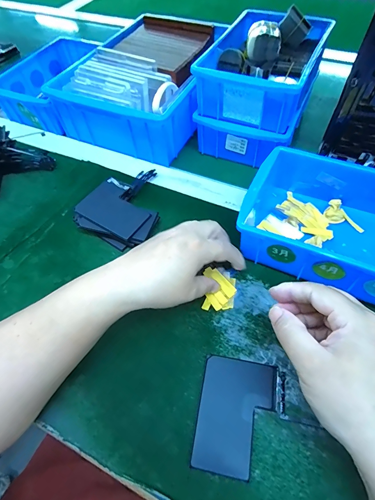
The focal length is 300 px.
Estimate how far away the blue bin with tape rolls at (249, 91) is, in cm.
40.1
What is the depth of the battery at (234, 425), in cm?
25.1
